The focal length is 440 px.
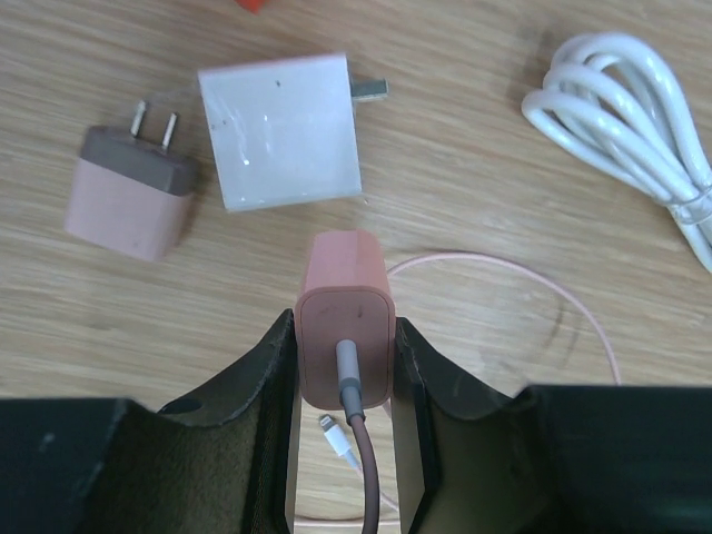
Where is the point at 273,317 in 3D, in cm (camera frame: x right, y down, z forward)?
(-4.2, 2.4, 21.7)

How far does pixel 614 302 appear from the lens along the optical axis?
234mm

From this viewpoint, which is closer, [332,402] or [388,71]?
[332,402]

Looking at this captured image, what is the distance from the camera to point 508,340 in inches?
9.20

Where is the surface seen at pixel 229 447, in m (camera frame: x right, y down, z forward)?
(-0.018, 0.025, 0.061)

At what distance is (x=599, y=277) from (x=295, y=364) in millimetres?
179

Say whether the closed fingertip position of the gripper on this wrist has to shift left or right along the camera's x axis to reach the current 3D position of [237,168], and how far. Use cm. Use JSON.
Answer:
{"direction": "left", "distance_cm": 4.2}

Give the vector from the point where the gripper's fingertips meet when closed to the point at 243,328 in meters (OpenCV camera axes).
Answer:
(-0.053, 0.011, 0.067)

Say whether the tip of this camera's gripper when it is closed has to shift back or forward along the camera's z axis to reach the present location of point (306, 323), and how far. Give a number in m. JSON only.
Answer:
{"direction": "back", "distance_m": 0.031}

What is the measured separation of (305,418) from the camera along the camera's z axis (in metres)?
0.235

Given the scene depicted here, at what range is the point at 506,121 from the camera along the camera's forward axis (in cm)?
20.1

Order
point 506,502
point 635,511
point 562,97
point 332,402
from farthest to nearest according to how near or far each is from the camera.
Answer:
point 562,97
point 332,402
point 506,502
point 635,511

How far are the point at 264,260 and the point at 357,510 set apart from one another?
0.524ft

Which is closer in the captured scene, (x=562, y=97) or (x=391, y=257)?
(x=562, y=97)

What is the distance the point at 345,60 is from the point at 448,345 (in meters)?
0.146

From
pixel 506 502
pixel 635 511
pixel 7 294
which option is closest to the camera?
pixel 635 511

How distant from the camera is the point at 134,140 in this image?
16.8cm

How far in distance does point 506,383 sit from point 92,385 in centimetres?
21.7

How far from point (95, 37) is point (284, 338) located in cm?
15.4

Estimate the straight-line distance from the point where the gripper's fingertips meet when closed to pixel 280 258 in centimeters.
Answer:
7.2

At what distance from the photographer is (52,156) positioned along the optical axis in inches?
7.33

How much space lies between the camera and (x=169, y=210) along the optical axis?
173mm

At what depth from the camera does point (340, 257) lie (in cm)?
13.4

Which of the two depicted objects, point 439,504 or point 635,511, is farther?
point 439,504

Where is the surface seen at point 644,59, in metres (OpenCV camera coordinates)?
(0.106, -0.077, 0.159)

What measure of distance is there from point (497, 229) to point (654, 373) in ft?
0.439

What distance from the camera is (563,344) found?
238 mm
